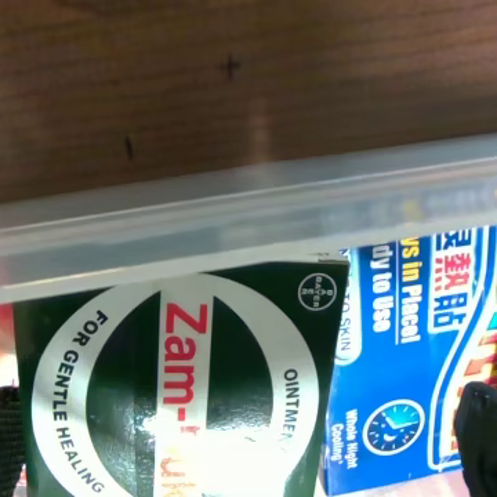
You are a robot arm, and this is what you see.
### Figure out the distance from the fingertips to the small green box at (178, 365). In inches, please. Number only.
0.7

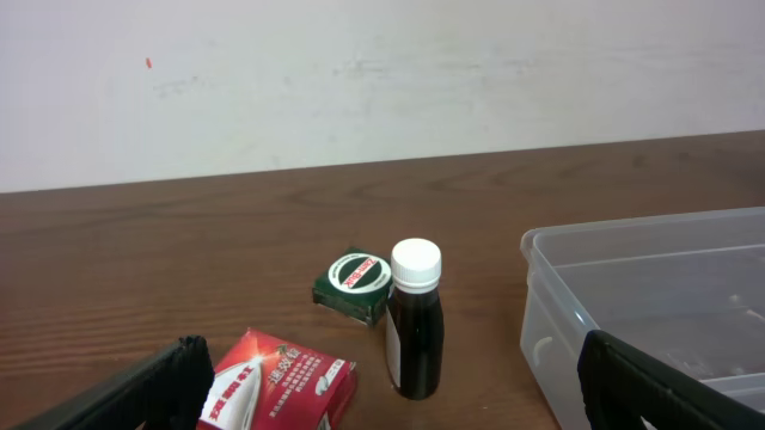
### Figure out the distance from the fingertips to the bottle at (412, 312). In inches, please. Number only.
5.6

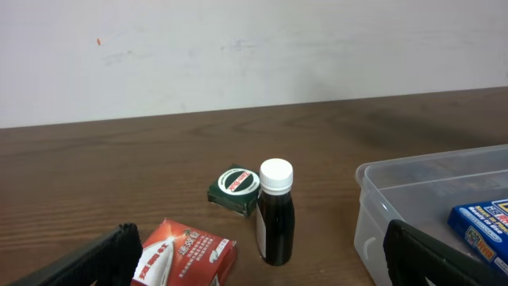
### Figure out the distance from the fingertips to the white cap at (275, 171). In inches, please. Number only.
5.2

